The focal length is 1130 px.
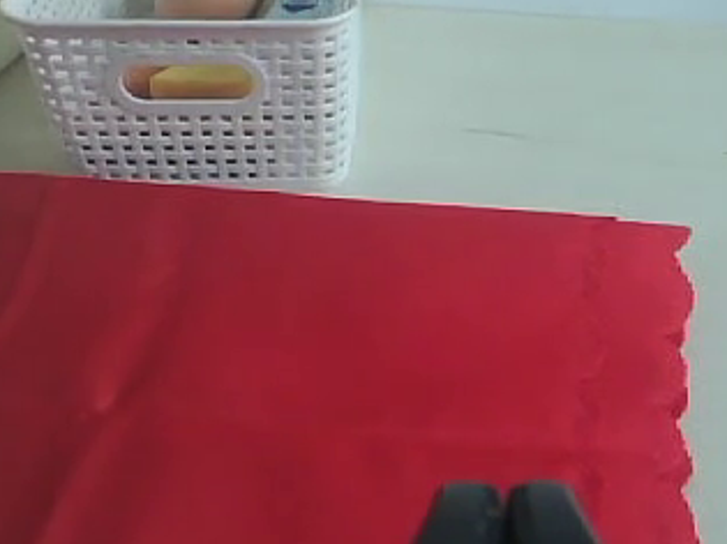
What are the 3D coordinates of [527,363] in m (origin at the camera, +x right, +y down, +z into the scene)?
(0.061, 0.034, 0.424)

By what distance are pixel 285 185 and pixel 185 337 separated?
11.4cm

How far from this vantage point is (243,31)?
0.479 meters

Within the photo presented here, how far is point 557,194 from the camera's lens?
523 millimetres

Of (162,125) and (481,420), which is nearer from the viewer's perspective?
(481,420)

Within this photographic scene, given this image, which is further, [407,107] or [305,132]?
[407,107]

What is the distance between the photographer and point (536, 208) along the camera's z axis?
1.694 ft

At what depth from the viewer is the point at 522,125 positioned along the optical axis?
57.3 centimetres

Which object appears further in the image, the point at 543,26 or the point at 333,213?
the point at 543,26

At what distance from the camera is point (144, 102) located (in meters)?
0.506

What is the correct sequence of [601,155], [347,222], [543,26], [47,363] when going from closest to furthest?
[47,363] < [347,222] < [601,155] < [543,26]

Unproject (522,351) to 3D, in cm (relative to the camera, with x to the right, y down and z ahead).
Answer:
(6.0, 3.0, 42.8)

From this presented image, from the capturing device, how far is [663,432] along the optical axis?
0.395 m

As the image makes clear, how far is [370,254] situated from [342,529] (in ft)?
0.438

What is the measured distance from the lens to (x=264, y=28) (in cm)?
47.5

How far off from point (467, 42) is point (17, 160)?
250mm

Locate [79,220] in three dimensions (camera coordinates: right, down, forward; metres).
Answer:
(-0.118, -0.022, 0.498)

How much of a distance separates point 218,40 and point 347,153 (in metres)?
0.087

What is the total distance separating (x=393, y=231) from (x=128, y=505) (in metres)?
0.158

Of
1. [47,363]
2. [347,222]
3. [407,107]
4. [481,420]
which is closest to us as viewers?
[481,420]

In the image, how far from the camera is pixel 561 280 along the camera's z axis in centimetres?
45.3

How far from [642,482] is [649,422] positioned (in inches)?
1.10

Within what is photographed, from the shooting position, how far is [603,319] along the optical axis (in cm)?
43.7
